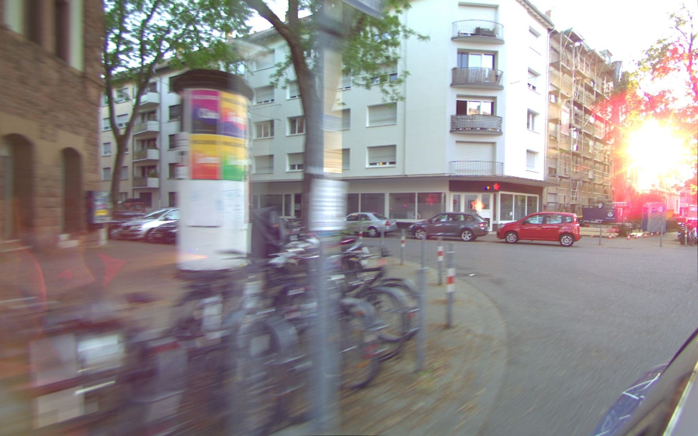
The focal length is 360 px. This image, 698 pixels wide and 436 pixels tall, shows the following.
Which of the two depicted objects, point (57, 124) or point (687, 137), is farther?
point (687, 137)

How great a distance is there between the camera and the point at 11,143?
945 centimetres

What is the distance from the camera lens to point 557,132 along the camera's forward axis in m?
28.9

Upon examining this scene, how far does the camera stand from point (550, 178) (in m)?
27.7

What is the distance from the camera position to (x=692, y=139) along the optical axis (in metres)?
23.2

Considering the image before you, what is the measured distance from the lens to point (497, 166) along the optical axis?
74.0 feet

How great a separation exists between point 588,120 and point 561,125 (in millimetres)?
6743

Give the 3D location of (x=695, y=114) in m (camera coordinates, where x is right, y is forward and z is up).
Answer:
(22.90, 23.54, 6.21)

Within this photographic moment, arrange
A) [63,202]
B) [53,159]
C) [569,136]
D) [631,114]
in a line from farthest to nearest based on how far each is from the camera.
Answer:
[569,136] > [631,114] > [63,202] > [53,159]

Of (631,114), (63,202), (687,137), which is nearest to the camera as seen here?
(63,202)

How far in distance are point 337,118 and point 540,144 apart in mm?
27973

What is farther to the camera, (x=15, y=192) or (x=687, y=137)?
(x=687, y=137)

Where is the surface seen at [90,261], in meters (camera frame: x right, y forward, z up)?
(-6.20, 8.82, -1.11)

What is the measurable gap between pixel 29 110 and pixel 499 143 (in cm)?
2291

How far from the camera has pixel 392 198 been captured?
25013 mm

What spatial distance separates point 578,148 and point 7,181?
33808 millimetres

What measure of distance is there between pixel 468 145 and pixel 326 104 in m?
22.2

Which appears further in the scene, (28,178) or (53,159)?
(53,159)

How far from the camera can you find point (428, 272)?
9.00m

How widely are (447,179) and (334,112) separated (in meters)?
21.3

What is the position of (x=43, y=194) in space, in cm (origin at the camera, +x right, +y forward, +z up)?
(-815, 977, 50)

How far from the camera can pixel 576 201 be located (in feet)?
94.2

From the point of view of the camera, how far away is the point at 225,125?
7.13m
